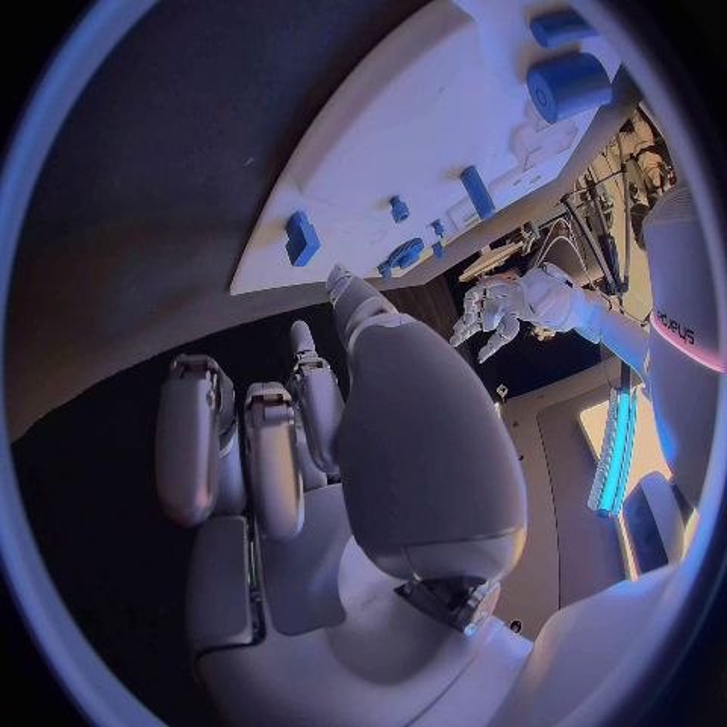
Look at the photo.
Q: Depth check: which is nearer the camera, pixel (283, 300) or pixel (408, 190)?
A: Pixel (408, 190)
Q: Depth check: which is nearer the camera, pixel (455, 164) or pixel (405, 240)?
A: Pixel (455, 164)
Q: what is distance between pixel (306, 241) and pixel (455, 164)
A: 123 mm
Q: Tell me how far into the scene pixel (473, 164) sits, measured from the camera.
A: 121 mm
Q: Distance, pixel (290, 215) to pixel (473, 164)?
A: 151 mm
